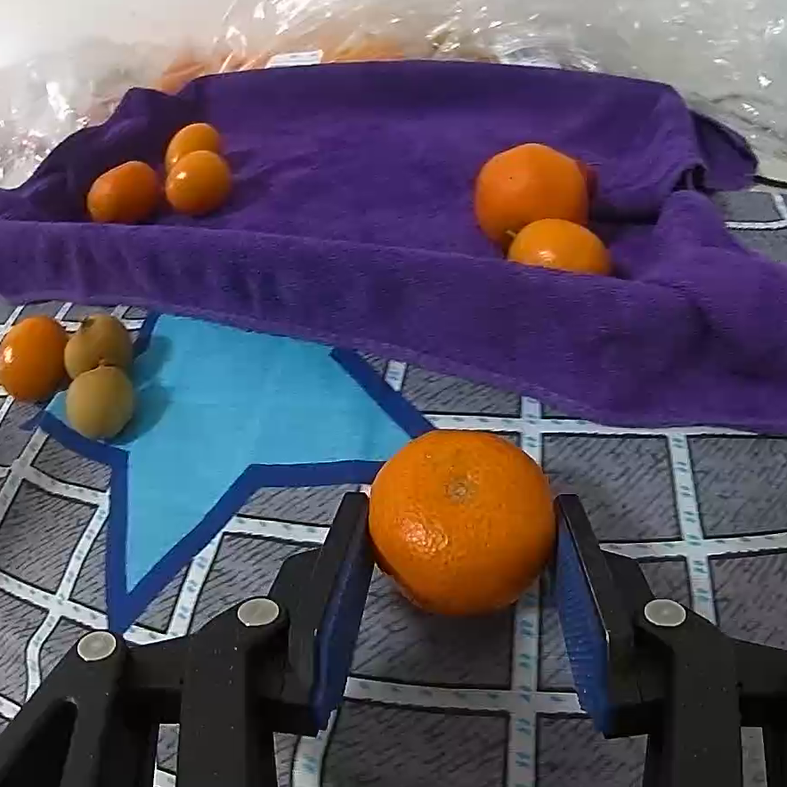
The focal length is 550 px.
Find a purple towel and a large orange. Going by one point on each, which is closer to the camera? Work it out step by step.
Purple towel: at (380, 227), depth ~ 22.3 cm
Large orange: at (462, 521), depth ~ 9.5 cm
Compare the depths: 9.5 < 22.3
Answer: large orange
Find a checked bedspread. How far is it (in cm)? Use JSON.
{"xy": [763, 547], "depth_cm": 12.2}
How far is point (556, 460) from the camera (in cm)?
14.8
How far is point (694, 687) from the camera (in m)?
0.058
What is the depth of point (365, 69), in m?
0.307
